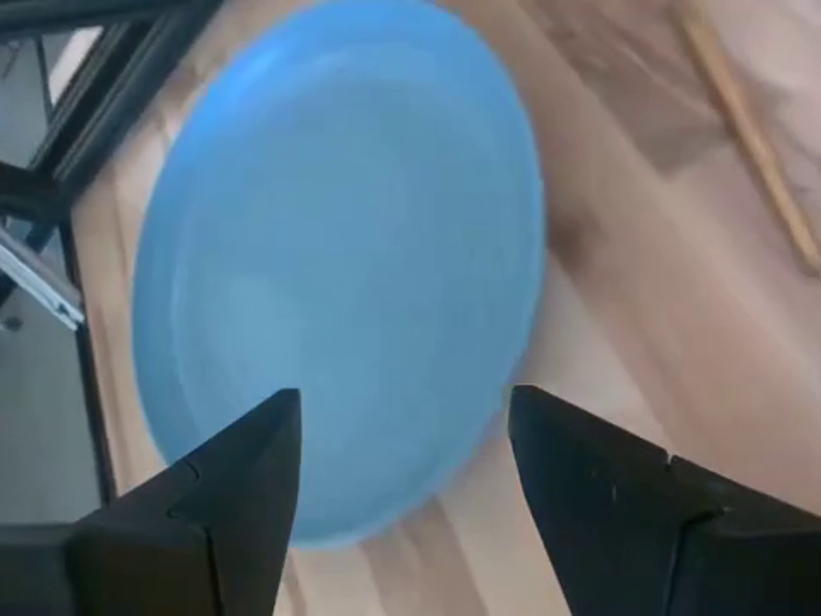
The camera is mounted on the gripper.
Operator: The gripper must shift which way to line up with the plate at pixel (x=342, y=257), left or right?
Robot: Left
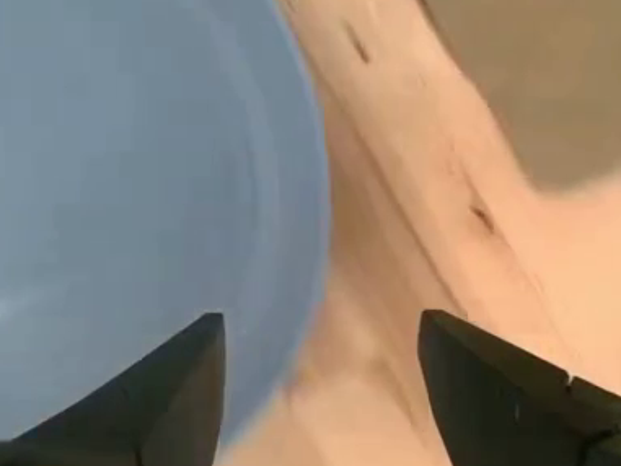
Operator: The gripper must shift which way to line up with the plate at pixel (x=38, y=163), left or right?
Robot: Left
